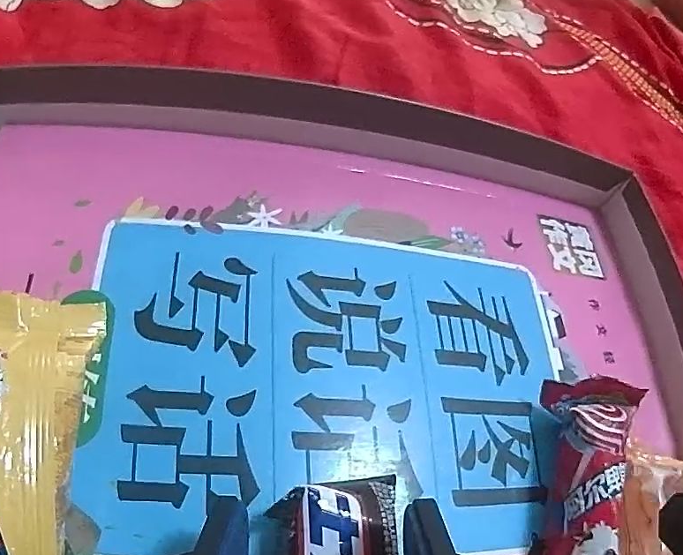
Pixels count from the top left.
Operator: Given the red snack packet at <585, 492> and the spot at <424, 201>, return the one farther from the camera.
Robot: The spot at <424, 201>
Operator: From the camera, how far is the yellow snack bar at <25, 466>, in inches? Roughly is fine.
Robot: 4 inches
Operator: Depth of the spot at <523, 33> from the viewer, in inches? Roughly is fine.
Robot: 13 inches
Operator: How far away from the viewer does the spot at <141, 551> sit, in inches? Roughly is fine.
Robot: 5 inches
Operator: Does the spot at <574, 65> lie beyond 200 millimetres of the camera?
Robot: Yes
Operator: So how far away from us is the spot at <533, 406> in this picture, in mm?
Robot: 184 millimetres
